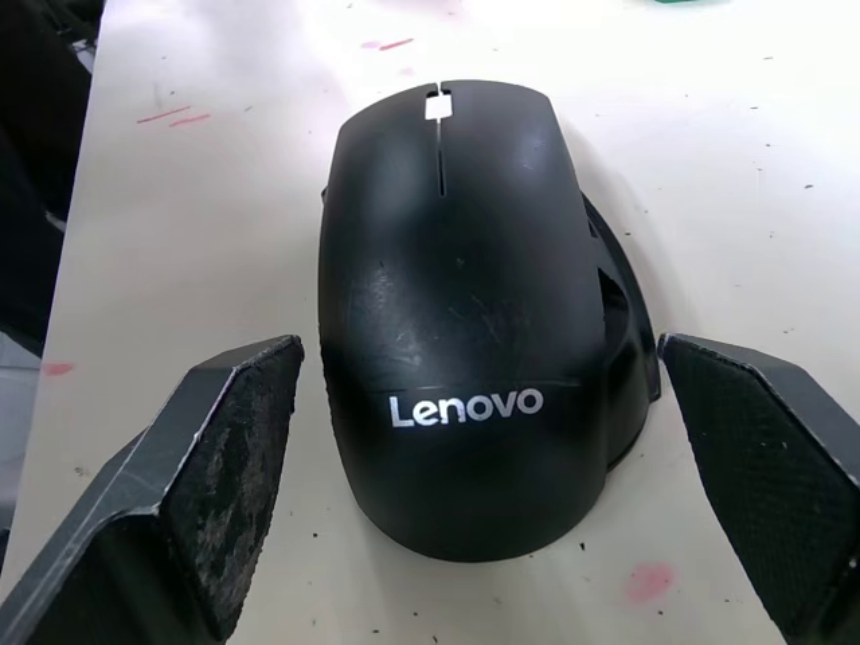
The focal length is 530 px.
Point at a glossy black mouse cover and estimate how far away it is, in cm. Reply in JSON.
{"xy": [488, 339], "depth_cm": 9.3}
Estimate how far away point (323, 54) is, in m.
0.21
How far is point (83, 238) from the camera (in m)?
0.17
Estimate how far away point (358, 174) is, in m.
0.12
